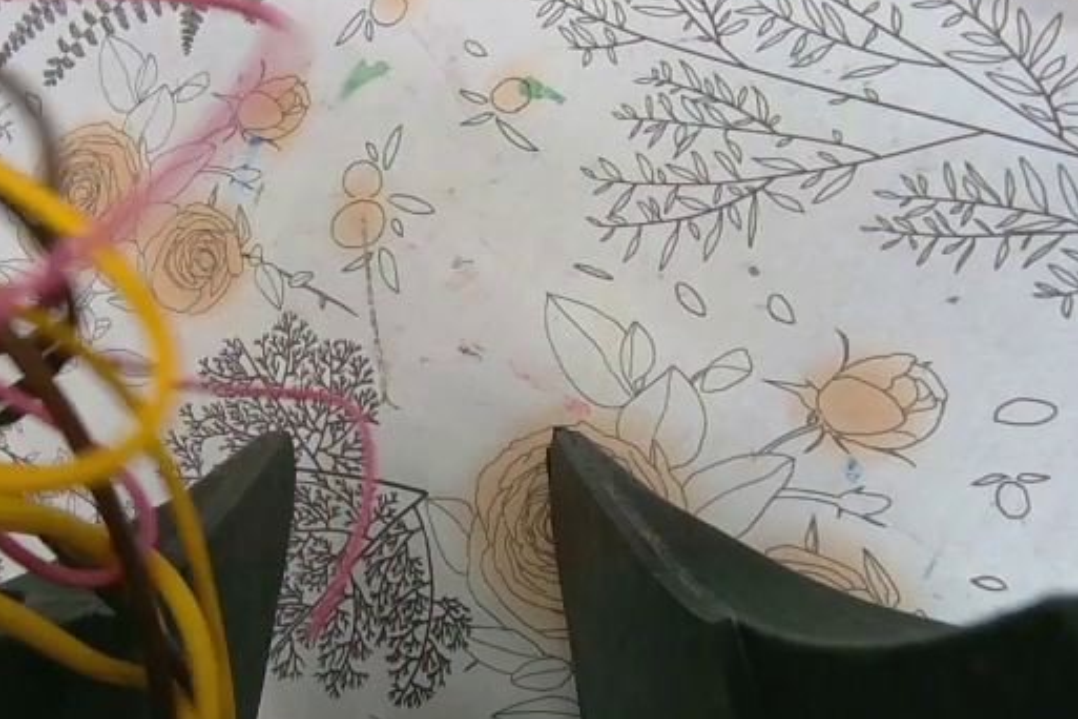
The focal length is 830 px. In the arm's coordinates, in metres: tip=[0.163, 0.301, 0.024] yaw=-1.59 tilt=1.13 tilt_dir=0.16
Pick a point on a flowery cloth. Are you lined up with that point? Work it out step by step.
Flowery cloth: pixel (683, 148)
Spot straight below the gripper: (448, 460)
Offset right in the image: about 0.048 m
Offset up in the image: about 0.058 m
Image right, in the arm's axes = (cos(yaw), sin(yaw)) = (cos(-1.59), sin(-1.59)) = (-0.019, -1.000)
Image up, in the arm's axes = (-sin(yaw), cos(yaw)) = (1.000, -0.019)
Move = offset right * image right + offset up * image up = 0.048 * (-0.019, -1.000) + 0.058 * (1.000, -0.019) = (0.057, -0.049) m
Goal = tip + move = (0.163, 0.301) + (0.057, -0.049) = (0.220, 0.252) m
Distance to move = sqrt(0.057^2 + (-0.049)^2) = 0.075 m
Lined up (within 0.02 m)? 0.075 >= 0.02, so no
